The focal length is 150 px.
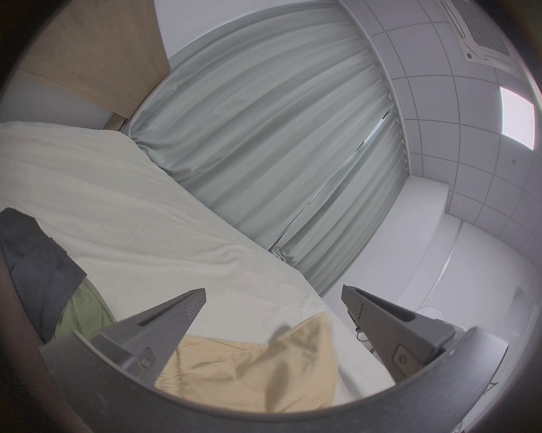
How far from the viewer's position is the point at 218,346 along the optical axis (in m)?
0.196

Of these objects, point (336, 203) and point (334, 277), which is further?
point (334, 277)

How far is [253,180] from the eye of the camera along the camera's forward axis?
1036 mm

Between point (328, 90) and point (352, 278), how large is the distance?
2.316m

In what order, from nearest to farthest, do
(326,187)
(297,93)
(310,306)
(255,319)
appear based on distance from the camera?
(255,319)
(310,306)
(297,93)
(326,187)

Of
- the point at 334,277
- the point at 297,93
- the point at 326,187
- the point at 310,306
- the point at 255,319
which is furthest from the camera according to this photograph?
the point at 334,277

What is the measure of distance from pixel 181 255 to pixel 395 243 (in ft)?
8.546

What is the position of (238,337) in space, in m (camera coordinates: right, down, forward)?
(-0.068, 0.253, 0.250)

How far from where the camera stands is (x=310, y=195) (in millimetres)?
1276

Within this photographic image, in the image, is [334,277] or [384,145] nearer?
[384,145]

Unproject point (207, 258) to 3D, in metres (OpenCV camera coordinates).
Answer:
(-0.199, 0.133, 0.433)

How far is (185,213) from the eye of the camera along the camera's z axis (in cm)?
56.8

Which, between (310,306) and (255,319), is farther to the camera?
(310,306)

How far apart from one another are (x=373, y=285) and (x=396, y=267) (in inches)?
17.54

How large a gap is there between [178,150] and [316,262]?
5.736 ft

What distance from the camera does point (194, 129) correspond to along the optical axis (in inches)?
29.73

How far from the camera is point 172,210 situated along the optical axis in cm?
48.9

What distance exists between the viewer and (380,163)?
1.504m

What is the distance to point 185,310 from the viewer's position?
0.220 ft

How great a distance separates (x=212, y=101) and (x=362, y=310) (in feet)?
3.591

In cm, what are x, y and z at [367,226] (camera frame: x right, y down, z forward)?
(134.3, 13.2, 181.8)

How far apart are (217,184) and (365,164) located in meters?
1.509

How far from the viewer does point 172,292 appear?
22.4cm
